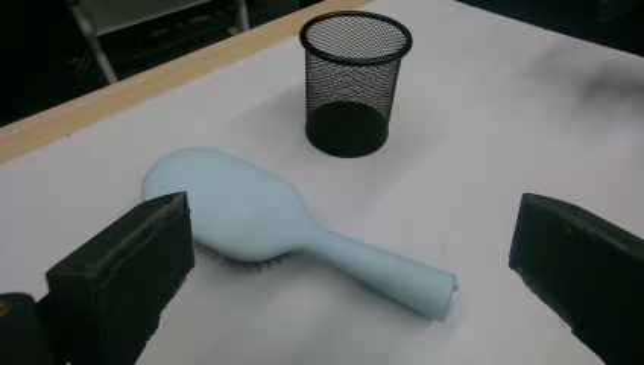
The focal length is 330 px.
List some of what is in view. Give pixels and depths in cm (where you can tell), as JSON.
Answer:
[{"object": "pale blue hairbrush", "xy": [290, 228], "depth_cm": 22.0}, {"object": "black mesh cup", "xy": [353, 84]}]

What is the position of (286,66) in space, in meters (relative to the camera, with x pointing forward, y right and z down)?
(0.416, -0.045, -0.147)

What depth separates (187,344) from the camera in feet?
0.664

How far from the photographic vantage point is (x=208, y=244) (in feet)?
0.696

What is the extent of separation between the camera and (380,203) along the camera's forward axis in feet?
0.911

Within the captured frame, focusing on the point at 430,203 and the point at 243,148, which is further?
the point at 243,148

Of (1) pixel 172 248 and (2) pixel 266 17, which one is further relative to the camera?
(2) pixel 266 17

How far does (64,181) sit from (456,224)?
1.098 ft

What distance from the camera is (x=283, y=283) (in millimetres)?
229

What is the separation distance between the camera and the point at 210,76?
39.7cm

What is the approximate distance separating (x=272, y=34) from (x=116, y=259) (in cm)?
52.4

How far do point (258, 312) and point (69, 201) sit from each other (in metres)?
0.190

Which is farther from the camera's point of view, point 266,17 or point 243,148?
point 266,17

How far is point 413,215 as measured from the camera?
10.64 inches

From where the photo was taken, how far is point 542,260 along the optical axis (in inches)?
3.09

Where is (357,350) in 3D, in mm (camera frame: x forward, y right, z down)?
(203, 22, 104)

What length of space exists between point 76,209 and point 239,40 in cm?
34.7

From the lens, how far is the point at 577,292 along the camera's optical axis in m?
0.070
